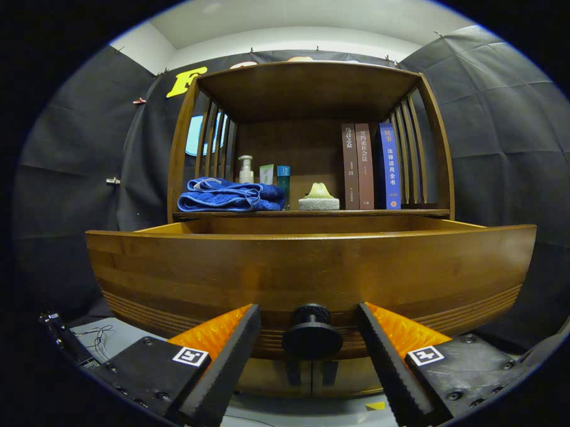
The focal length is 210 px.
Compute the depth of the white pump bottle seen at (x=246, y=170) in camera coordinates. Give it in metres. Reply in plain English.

From where the picture was taken, the white pump bottle seen at (x=246, y=170) is about 0.596 m away.

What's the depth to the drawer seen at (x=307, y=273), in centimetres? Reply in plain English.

The z-distance from the camera to the drawer seen at (x=307, y=273) is 12.7 cm.

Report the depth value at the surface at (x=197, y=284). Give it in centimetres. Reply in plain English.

The surface at (x=197, y=284) is at a depth of 13.6 cm.

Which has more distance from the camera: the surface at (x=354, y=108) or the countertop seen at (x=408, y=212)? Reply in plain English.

Between the countertop seen at (x=408, y=212) and the surface at (x=354, y=108), the more distant from the lens is the surface at (x=354, y=108).

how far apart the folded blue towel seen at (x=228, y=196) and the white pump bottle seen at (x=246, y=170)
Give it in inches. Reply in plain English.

The actual distance between the folded blue towel seen at (x=228, y=196) and the white pump bottle seen at (x=246, y=170) is close to 10.6 in.

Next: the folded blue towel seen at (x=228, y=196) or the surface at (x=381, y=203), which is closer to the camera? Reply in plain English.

Between the surface at (x=381, y=203) and the folded blue towel seen at (x=228, y=196), the nearer to the camera turns out to be the folded blue towel seen at (x=228, y=196).

